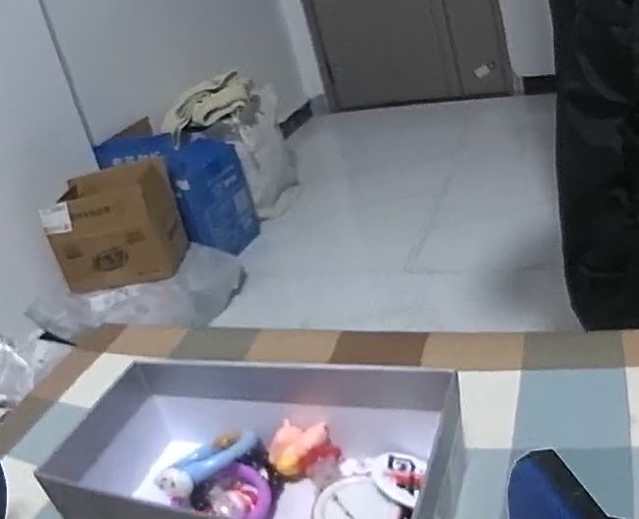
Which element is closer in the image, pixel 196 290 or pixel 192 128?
pixel 196 290

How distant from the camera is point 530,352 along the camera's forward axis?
1.140ft

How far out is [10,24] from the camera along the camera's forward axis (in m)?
1.186

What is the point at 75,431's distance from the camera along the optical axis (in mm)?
277

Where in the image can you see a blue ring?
[201,460]

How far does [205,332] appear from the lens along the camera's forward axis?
45.8 centimetres

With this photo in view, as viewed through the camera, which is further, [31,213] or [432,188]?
[432,188]

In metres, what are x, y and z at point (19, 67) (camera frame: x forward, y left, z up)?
(1.220, 0.683, 0.451)

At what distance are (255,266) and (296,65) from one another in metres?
1.418

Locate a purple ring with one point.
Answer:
(244, 495)

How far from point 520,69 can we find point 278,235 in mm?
1389

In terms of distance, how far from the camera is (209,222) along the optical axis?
4.792 ft

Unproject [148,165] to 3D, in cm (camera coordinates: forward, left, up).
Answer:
(124.3, 36.3, 20.3)

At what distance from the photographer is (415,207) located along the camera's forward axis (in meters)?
1.619

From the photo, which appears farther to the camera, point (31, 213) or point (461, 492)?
point (31, 213)

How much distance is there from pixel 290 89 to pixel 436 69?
63.8cm

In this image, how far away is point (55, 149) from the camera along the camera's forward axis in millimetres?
1334

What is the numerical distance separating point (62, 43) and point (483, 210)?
1.147 m

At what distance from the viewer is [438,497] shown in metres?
0.220
